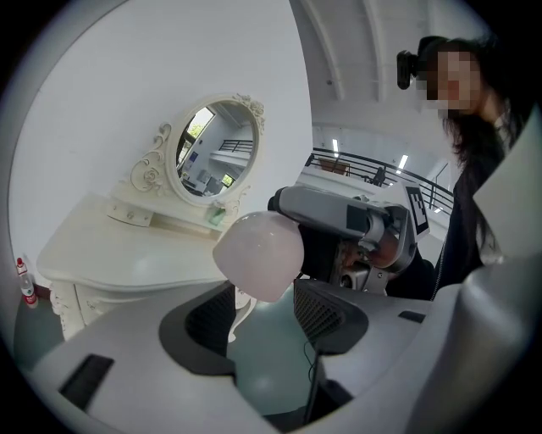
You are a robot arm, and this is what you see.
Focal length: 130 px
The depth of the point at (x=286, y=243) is 3.8 inches.
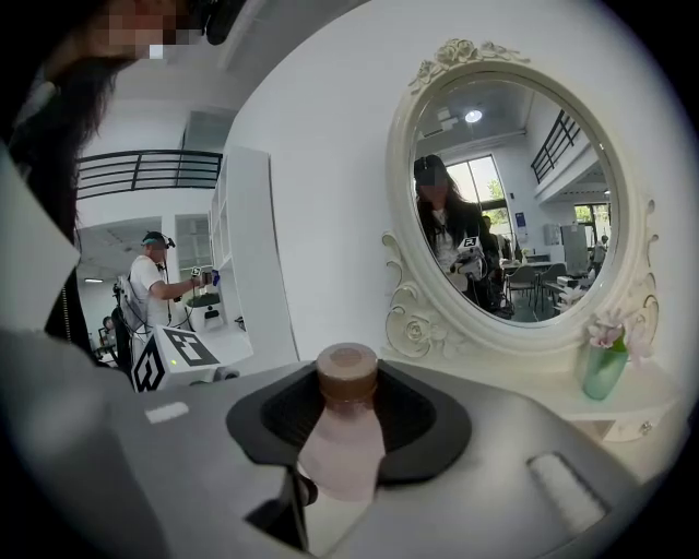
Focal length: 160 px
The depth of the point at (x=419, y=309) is 13.6 inches.
